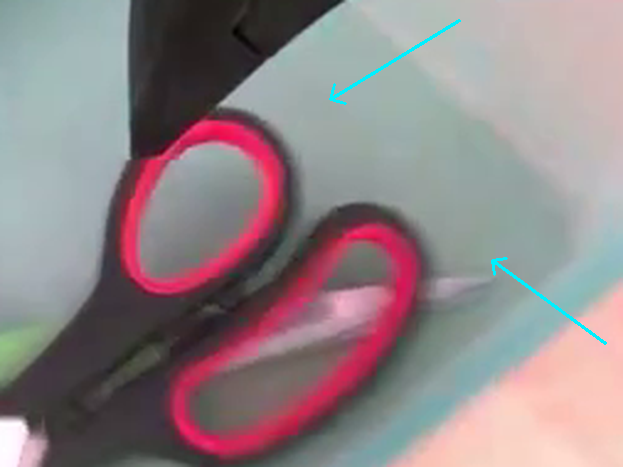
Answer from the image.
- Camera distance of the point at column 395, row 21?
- Maybe 22.3 cm.
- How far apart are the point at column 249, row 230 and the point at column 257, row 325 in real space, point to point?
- That's roughly 2.4 cm.
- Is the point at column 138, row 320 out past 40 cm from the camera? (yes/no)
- No.
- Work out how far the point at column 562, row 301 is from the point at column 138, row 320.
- Approximately 9.7 cm.
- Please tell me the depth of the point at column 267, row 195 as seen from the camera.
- 19.9 cm.
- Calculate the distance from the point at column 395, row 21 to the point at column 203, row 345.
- Around 10.2 cm, point to point.
